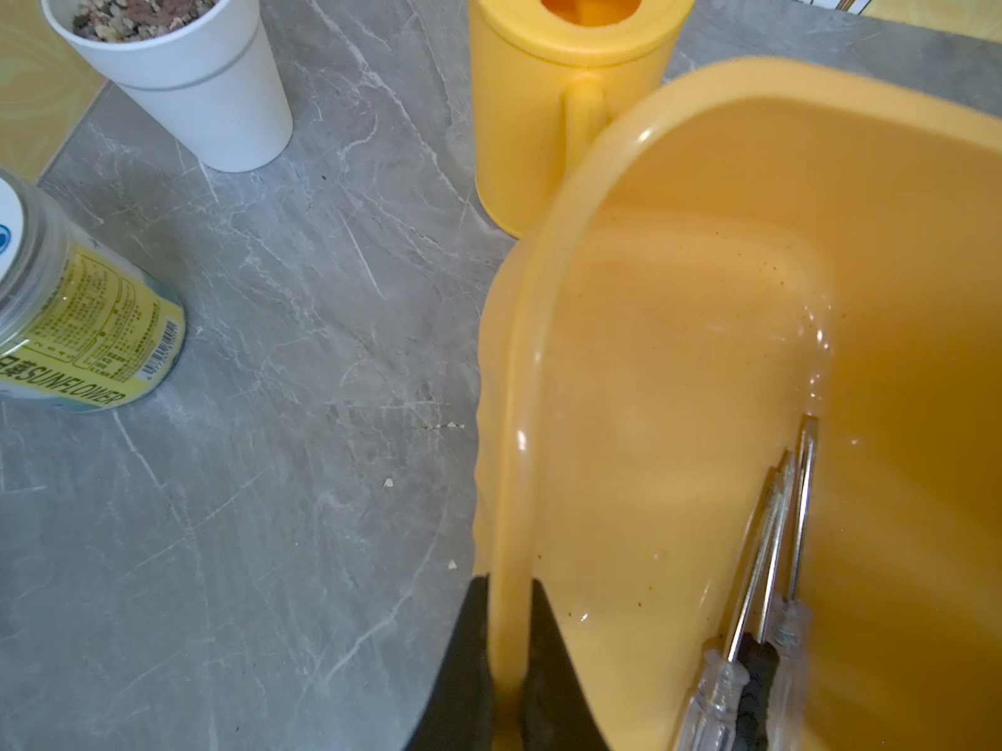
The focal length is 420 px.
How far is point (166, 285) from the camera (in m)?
0.240
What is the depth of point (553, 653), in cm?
7.1
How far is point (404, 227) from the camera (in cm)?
25.6
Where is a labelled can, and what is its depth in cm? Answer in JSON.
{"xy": [29, 314], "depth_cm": 15.6}
